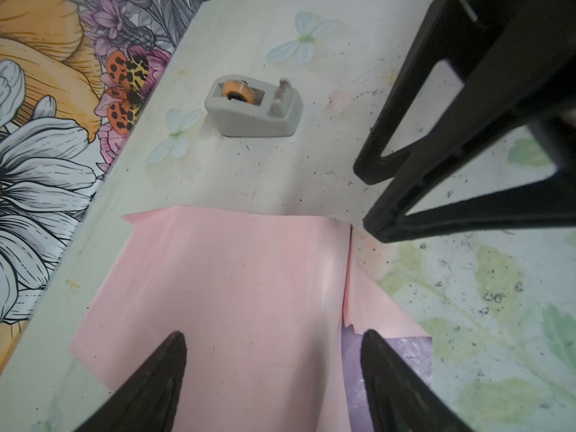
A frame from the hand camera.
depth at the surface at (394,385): 80 mm.
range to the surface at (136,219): 218 mm.
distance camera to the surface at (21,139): 321 mm.
